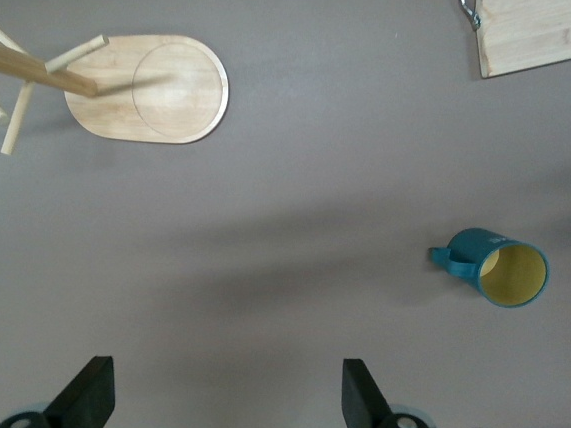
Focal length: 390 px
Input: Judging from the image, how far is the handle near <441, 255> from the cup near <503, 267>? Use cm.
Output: approx. 8.5 cm
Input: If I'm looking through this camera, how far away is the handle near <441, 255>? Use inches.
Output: approx. 20.2 in
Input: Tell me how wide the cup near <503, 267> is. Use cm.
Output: approx. 7.1 cm
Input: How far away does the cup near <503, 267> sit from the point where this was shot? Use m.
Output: approx. 0.513 m
